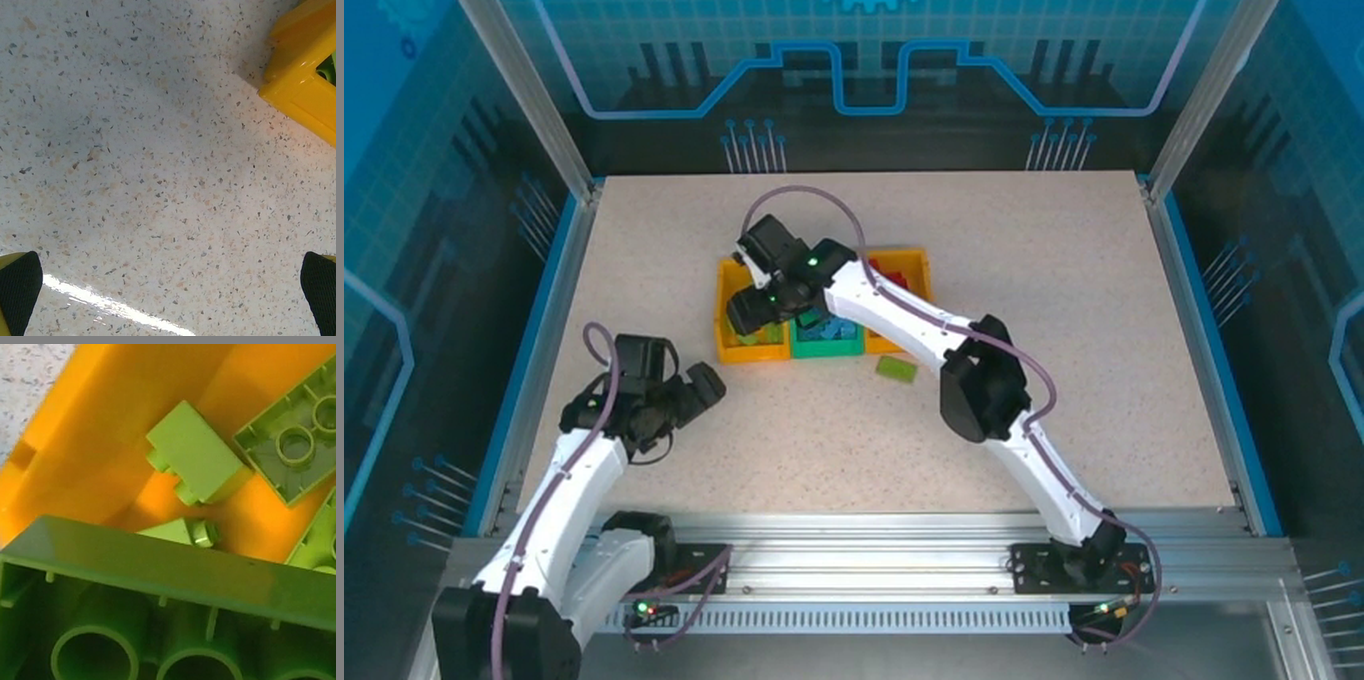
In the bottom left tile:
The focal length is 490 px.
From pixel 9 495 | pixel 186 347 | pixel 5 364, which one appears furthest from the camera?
pixel 5 364

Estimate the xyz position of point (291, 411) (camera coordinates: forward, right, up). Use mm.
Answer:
(169, 43, 36)

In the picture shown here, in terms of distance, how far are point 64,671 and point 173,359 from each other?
110 mm

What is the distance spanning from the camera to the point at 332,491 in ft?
0.553

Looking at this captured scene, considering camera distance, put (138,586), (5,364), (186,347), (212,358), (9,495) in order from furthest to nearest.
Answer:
(5,364), (212,358), (186,347), (9,495), (138,586)

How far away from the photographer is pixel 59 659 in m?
0.078

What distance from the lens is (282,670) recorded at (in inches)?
2.94

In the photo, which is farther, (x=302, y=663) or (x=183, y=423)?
(x=183, y=423)

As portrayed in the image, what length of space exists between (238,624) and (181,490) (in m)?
0.095

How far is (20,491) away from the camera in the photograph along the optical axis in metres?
0.136

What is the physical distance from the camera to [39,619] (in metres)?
0.088

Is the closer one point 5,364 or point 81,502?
point 81,502

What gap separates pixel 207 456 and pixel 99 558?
9.4 cm

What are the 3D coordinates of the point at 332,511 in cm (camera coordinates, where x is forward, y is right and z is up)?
(17.2, 5.9, 0.0)

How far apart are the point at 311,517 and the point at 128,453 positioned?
72 millimetres

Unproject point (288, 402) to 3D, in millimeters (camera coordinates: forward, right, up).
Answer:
(166, 42, 38)

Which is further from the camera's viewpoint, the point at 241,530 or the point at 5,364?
the point at 5,364

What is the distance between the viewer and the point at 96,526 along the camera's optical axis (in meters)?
0.088

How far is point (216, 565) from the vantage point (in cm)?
8.2

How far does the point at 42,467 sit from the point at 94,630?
7.2cm

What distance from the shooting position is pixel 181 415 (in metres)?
0.167

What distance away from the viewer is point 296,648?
0.255 feet
